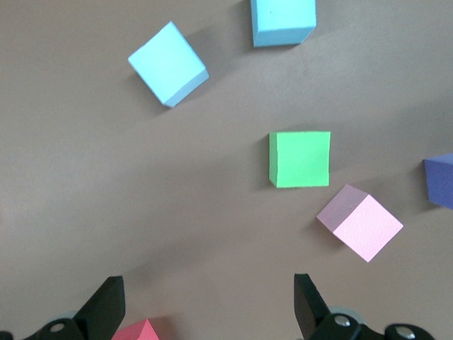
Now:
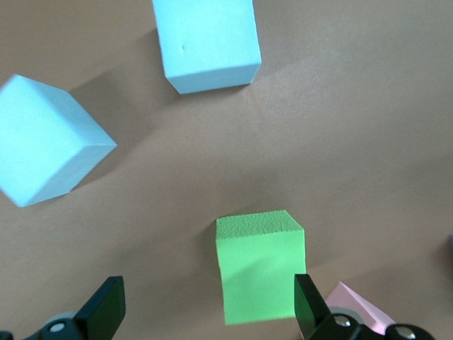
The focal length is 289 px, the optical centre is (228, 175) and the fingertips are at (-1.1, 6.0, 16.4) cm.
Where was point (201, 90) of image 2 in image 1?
[270, 44]
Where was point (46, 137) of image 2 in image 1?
[183, 61]
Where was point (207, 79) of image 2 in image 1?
[278, 36]
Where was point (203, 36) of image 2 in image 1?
[283, 6]
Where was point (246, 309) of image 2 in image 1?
[290, 179]
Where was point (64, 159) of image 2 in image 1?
[193, 76]
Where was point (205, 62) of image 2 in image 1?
[282, 23]
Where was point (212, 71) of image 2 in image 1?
[285, 30]
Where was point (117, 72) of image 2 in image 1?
[214, 28]
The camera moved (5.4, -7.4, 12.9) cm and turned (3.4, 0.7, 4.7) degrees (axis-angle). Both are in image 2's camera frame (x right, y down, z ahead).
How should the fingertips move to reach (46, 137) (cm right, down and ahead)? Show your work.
In image 1: (183, 61)
Lens distortion: small
With the camera's turn undone = (183, 61) rotated by (-3.4, -0.7, -4.7) degrees = (172, 84)
Parallax in x = 172 - 46 = 126 px
Pixels from centre = 172 - 228 = -56 px
Depth = (focal length · move right - pixels from centre · move ahead) / parallax = (289 · 5.4 - (-56) · 12.9) / 126 = (1560.6 - (-722.4)) / 126 = 2283 / 126 = 18.1 cm
Right of the camera = (x - centre x) · depth / focal length = (46 - 228) · 18.1 / 289 = -11.4 cm
Down from the camera = (y - centre y) · depth / focal length = (137 - 175) · 18.1 / 289 = -2.4 cm
From the fingertips = (right, down, depth) - fingertips = (-11.4, -2.4, 18.1) - (-1.1, 6.0, 16.4) = (-10.3, -8.4, 1.7) cm
Would closing now pinch that exact spot? no
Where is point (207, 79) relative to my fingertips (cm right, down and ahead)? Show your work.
In image 1: (278, 36)
Lens distortion: small
With the camera's turn undone = (278, 36) rotated by (-3.4, -0.7, -4.7) degrees = (263, 53)
Parallax in x = 263 - 207 = 56 px
Pixels from centre = 263 - 228 = 35 px
Depth = (focal length · move right - pixels from centre · move ahead) / parallax = (289 · 5.4 - 35 · 12.9) / 56 = (1560.6 - 451.5) / 56 = 1109.1 / 56 = 19.8 cm
Right of the camera = (x - centre x) · depth / focal length = (207 - 228) · 19.8 / 289 = -1.4 cm
Down from the camera = (y - centre y) · depth / focal length = (79 - 175) · 19.8 / 289 = -6.6 cm
From the fingertips = (right, down, depth) - fingertips = (-1.4, -6.6, 19.8) - (-1.1, 6.0, 16.4) = (-0.3, -12.6, 3.4) cm
Would closing now pinch that exact spot? no
